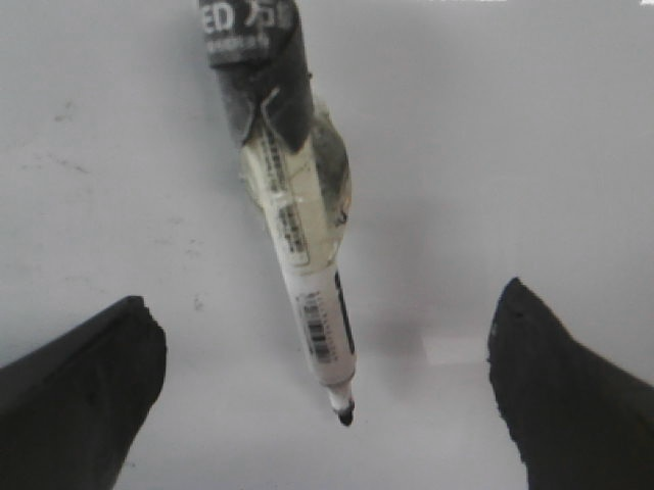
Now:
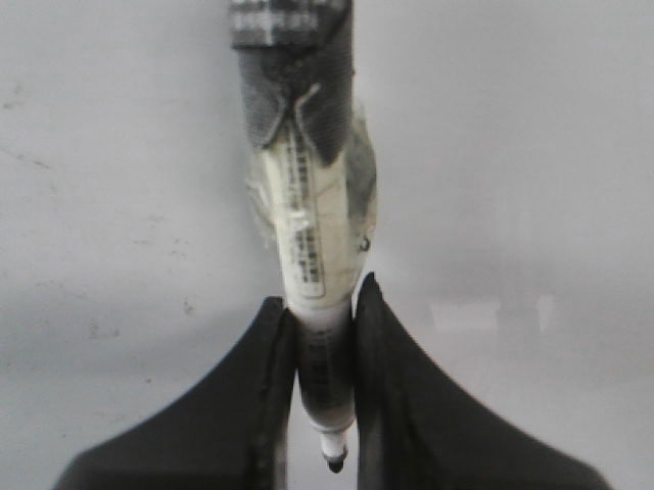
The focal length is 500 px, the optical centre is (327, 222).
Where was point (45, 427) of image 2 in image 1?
hidden
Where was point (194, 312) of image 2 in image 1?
[205, 309]
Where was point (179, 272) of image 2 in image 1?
[192, 270]
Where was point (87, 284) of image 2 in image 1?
[109, 280]
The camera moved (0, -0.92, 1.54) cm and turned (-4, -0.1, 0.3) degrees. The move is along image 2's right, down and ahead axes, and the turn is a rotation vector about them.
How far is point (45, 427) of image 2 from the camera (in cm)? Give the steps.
Same point in image 1: hidden, so can't triangulate
Depth by eye ≈ 15.4 cm
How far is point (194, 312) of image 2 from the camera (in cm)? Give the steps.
Same point in image 1: (205, 309)
Lens distortion: small
With the camera's turn undone = (205, 309) rotated by (4, 0.1, -0.3) degrees = (207, 274)
Parallax in y = 274 - 312 = -38 px
Pixels from centre = 274 - 222 = 52 px
Depth = (focal length * move down - pixels from centre * move ahead) / parallax = (500 * (-0.92) - 52 * 1.54) / (-38) = (-460 - 80.08) / (-38) = -540.08 / (-38) = 14.2 cm
